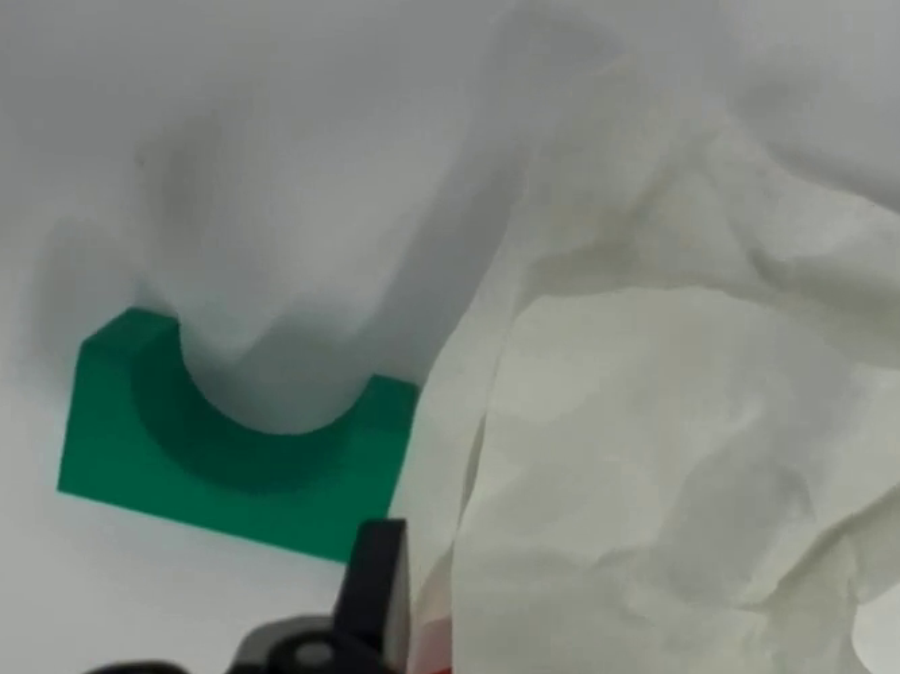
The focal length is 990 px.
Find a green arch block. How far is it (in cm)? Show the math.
Position in the image: (158, 458)
Endpoints: (73, 393), (397, 476)
Size in pixels = √((397 − 73)² + (476 − 393)²) = 334 px
Actual size ≈ 6.0 cm
Depth = focal length × actual size / size in pixels = 990 × 6.0 / 334 = 17.8 cm
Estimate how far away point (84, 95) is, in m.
0.190
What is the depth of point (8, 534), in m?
0.221
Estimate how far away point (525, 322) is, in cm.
20.0
